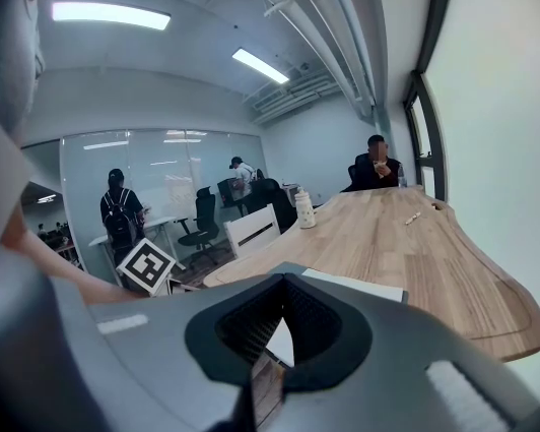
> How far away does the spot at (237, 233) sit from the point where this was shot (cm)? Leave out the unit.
71.3
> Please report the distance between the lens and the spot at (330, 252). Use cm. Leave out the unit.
44.1
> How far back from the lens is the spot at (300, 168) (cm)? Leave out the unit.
368.4
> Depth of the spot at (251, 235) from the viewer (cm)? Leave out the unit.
82.5
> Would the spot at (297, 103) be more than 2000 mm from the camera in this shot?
Yes
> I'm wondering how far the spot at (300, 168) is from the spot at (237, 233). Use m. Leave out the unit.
3.370
